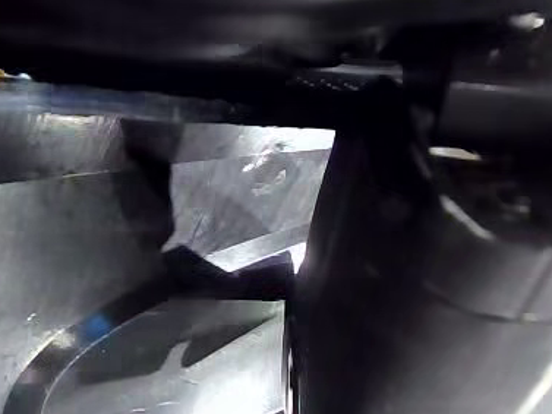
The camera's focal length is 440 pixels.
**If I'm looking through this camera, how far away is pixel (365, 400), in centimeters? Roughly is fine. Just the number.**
7

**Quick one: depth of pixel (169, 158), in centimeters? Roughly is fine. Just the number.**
8

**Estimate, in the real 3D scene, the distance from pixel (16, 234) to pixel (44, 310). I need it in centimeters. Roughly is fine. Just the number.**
2

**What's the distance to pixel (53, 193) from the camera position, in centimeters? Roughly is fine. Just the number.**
7

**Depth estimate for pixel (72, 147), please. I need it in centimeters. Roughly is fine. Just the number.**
7

